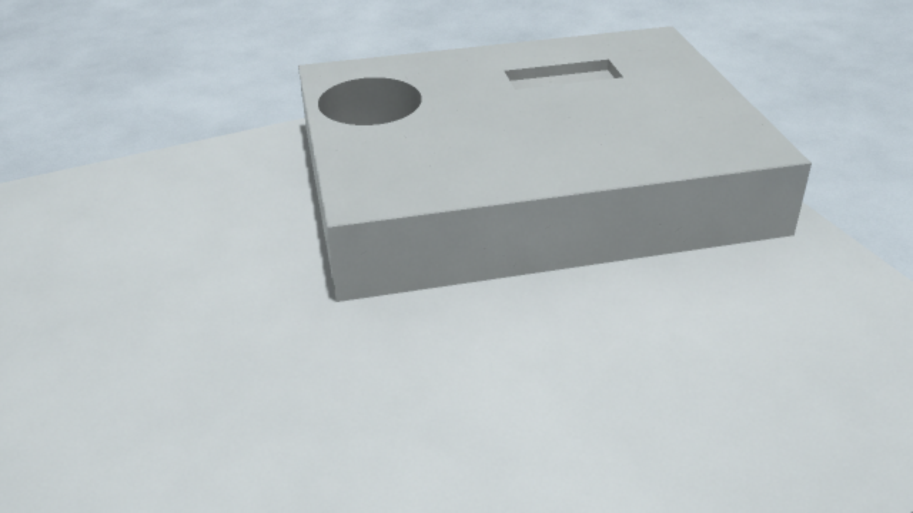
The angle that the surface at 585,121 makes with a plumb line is 90°.
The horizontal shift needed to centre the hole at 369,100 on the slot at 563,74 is 8.6 centimetres.
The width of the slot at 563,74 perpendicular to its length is 1.9 centimetres.
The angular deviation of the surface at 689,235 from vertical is 0°.
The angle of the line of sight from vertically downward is 53°.
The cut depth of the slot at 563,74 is 0.5 centimetres.
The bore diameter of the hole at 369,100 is 4.4 centimetres.
